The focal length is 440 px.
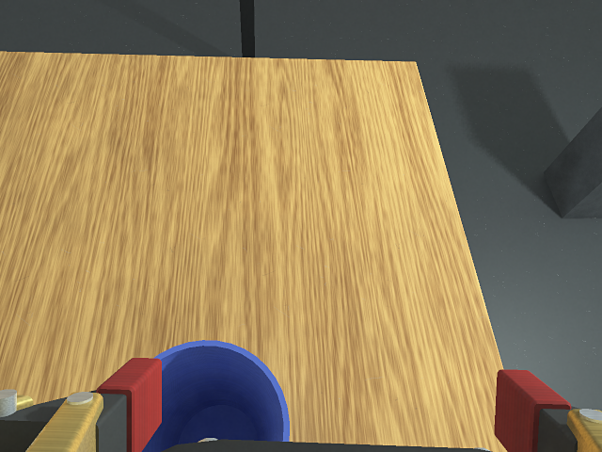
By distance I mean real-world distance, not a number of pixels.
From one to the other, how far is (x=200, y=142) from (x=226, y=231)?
106 mm

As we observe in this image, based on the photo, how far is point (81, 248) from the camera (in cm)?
37.1

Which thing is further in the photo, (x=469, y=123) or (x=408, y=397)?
(x=469, y=123)

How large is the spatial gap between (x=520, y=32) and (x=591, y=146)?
893mm

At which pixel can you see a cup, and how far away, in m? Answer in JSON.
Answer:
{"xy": [217, 396], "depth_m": 0.298}

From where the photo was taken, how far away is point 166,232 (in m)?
0.385

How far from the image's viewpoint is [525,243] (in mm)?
1371

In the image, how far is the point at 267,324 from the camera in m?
0.350

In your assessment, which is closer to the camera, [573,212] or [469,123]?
[573,212]

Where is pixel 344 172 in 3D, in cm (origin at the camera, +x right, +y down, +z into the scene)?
(4.3, -5.2, 43.4)

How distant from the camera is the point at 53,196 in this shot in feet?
1.296

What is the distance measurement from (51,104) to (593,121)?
140.8 cm

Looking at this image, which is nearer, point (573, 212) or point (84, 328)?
point (84, 328)

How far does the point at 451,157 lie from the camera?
1.530 meters

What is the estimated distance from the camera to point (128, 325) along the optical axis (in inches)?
13.42

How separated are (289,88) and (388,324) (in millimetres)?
280

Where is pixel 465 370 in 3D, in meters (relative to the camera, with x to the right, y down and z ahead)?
(0.128, 0.112, 0.343)

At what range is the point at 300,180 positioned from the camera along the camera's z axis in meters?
0.425
